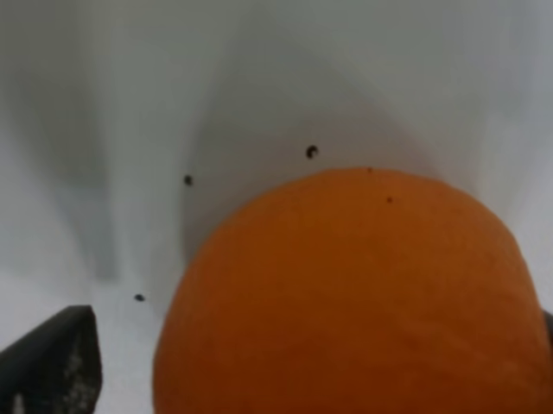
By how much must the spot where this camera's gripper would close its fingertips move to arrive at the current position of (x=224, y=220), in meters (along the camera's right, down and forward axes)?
(-0.017, -0.028, 0.003)

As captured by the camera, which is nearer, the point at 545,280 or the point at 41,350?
the point at 41,350

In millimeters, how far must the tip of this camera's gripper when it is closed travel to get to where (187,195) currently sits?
42

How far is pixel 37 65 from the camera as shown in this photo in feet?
0.371

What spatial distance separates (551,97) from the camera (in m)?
0.114

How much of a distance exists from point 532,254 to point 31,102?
4.75 inches

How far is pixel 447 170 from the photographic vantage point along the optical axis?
0.120 metres

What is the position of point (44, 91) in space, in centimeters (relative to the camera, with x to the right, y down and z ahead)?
(-5.0, -2.6, 11.5)

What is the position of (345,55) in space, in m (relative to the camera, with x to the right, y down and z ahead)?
(0.015, -0.033, 0.112)

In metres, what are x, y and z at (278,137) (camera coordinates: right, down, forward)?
(0.001, -0.017, 0.118)

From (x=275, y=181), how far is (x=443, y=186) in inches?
1.51

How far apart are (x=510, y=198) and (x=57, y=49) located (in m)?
0.106

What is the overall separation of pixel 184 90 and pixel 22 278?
6.2 centimetres

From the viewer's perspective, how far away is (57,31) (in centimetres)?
11.1

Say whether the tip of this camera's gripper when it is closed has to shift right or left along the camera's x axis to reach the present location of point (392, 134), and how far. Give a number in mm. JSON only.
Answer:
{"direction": "right", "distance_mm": 22}

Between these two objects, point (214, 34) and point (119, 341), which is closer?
point (214, 34)

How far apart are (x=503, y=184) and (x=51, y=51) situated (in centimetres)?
10.4

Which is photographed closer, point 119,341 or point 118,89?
point 118,89

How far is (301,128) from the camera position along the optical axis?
0.117 meters

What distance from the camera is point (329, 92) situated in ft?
0.375

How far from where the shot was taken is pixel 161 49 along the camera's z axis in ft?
0.366

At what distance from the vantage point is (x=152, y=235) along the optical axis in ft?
0.411

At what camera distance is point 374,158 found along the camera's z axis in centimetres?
11.9
